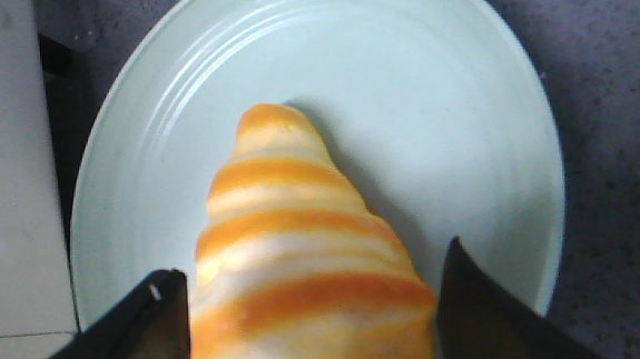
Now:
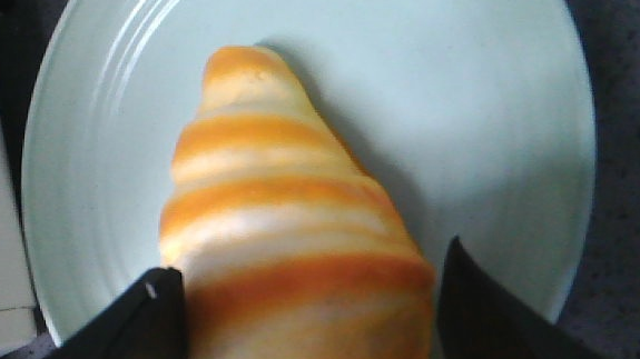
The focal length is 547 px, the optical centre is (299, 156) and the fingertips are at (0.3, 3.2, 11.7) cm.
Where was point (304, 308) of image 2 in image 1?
[329, 317]
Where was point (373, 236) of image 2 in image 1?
[386, 261]
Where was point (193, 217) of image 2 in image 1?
[231, 240]
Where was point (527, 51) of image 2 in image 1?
[510, 114]
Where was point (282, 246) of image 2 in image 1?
[311, 264]
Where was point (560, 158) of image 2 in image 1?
[537, 202]
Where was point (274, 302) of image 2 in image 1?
[305, 311]
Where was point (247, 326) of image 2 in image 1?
[279, 332]
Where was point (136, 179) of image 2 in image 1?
[172, 219]
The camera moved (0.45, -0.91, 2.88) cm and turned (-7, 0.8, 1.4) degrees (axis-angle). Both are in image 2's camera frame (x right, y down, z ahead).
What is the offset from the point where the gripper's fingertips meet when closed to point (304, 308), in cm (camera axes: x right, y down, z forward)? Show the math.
In image 1: (329, 317)
Lens distortion: small
With the camera's turn undone = (329, 317) rotated by (7, -0.8, -1.4) degrees = (324, 246)
Parallax in y = 246 − 308 = -62 px
Pixels from centre = 246 − 156 = 90 px
Depth = (focal length × move down − pixels from centre × move ahead) / parallax = (547 × (-0.91) − 90 × 2.88) / (-62) = (-497.77 − 259.2) / (-62) = -756.97 / (-62) = 12.2 cm
Right of the camera = (x − centre x) × depth / focal length = (304 − 299) × 12.2 / 547 = 0.1 cm
Down from the camera = (y − centre y) × depth / focal length = (308 − 156) × 12.2 / 547 = 3.4 cm
From the fingertips = (right, down, depth) − fingertips = (0.1, 3.4, 12.2) − (0.3, 3.2, 11.7) = (-0.2, 0.2, 0.5) cm
Is that point where the fingertips would close? yes
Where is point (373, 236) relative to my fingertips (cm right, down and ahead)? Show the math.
In image 1: (386, 261)
Lens distortion: small
With the camera's turn undone = (386, 261) rotated by (7, -0.8, -1.4) degrees = (379, 191)
Parallax in y = 191 − 236 = -45 px
Pixels from centre = 191 − 156 = 35 px
Depth = (focal length × move down − pixels from centre × move ahead) / parallax = (547 × (-0.91) − 35 × 2.88) / (-45) = (-497.77 − 100.8) / (-45) = -598.57 / (-45) = 13.3 cm
Right of the camera = (x − centre x) × depth / focal length = (373 − 299) × 13.3 / 547 = 1.8 cm
Down from the camera = (y − centre y) × depth / focal length = (236 − 156) × 13.3 / 547 = 1.9 cm
From the fingertips = (right, down, depth) − fingertips = (1.8, 1.9, 13.3) − (0.3, 3.2, 11.7) = (1.5, -1.3, 1.6) cm
Is that point where the fingertips would close? no
